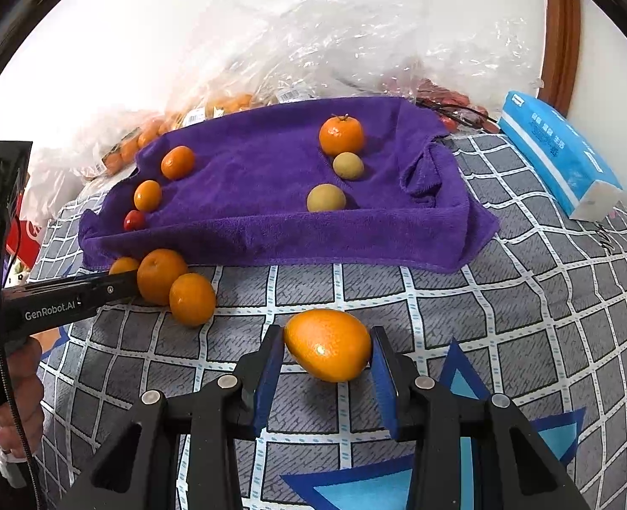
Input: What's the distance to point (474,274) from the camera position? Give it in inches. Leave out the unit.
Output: 5.7
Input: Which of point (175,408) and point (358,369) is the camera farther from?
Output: point (358,369)
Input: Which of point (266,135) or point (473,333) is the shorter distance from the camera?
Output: point (473,333)
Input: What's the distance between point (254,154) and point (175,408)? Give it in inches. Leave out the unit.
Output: 10.2
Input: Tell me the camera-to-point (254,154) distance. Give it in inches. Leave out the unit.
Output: 10.6
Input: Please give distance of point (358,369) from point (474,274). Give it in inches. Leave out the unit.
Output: 4.0
